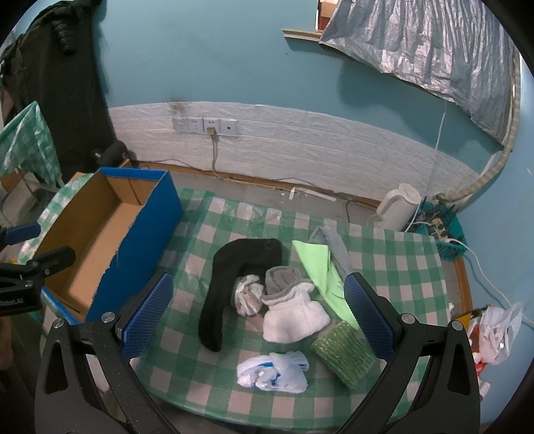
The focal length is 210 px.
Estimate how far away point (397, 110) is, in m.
0.587
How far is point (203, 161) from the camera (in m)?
1.037
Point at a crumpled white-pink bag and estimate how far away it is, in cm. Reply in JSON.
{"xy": [247, 294], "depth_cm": 28.6}
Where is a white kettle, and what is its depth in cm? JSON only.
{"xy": [399, 204], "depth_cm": 69.8}
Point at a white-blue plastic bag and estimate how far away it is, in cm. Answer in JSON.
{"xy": [274, 367], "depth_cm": 22.0}
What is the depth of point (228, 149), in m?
0.948
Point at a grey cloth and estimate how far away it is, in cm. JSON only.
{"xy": [334, 244], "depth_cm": 35.4}
